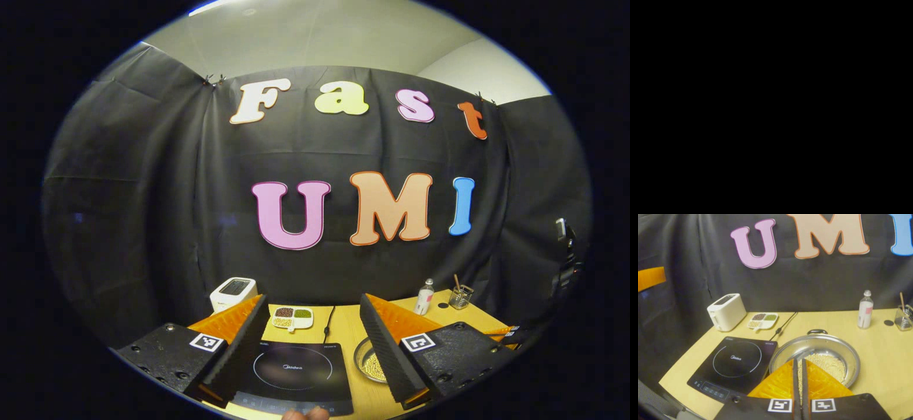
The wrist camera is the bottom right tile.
1. Which is at less depth: the pot near <815, 357> or the white toaster near <726, 312>?
Should be the pot.
2. how far away is the black induction cooktop near <733, 365> from the camera in this shot
Approximately 0.452 meters.
3. So how far away from us is the wooden table near <900, 369> in this picture?
I'd estimate 0.292 meters.
4. Range to the stick near <901, 299>?
It's 0.448 meters away.
5. How far back from the lens is the surface at <694, 297>?
It's about 0.826 meters away.
6. Estimate the distance from the camera to the surface at <738, 336>.
0.706 meters from the camera.
7. I want to know how far the surface at <819, 272> is from the camera.
Looks like 0.642 meters.
8. Depth-wise, the surface at <765, 403> or the surface at <789, 233>: which comes first?
Looks like the surface at <765, 403>.
